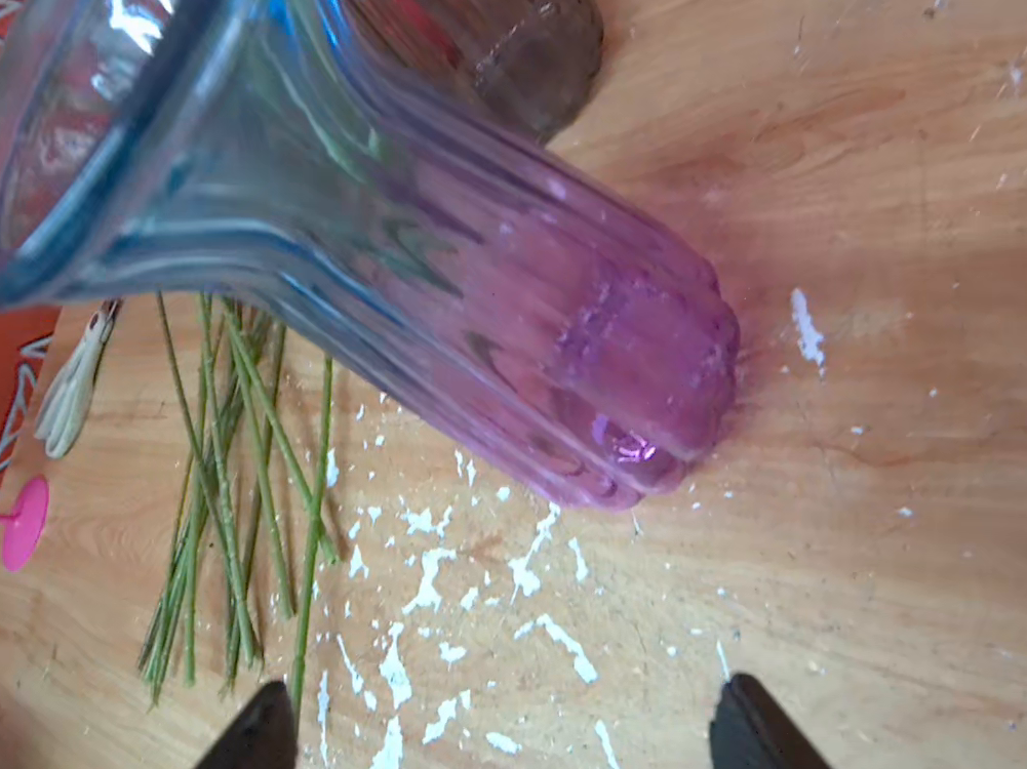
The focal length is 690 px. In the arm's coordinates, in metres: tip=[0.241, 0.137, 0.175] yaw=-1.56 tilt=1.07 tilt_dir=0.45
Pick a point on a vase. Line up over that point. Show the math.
Vase: pixel (194, 144)
Spot straight below the gripper: (830, 689)
Offset right in the image ~ -0.019 m
Offset up in the image ~ 0.069 m
Image right, in the arm's axes = (cos(yaw), sin(yaw)) = (cos(-1.56), sin(-1.56)) = (0.011, -1.000)
Image up, in the arm's axes = (-sin(yaw), cos(yaw)) = (1.000, 0.011)
Move = offset right * image right + offset up * image up = -0.019 * (0.011, -1.000) + 0.069 * (1.000, 0.011) = (0.069, 0.020) m
Target = tip + move = (0.241, 0.137) + (0.069, 0.020) = (0.310, 0.157) m
Distance to move = sqrt(0.069**2 + 0.020**2) = 0.072 m
Already lined up (within 0.02 m)? 0.072 >= 0.02, so no
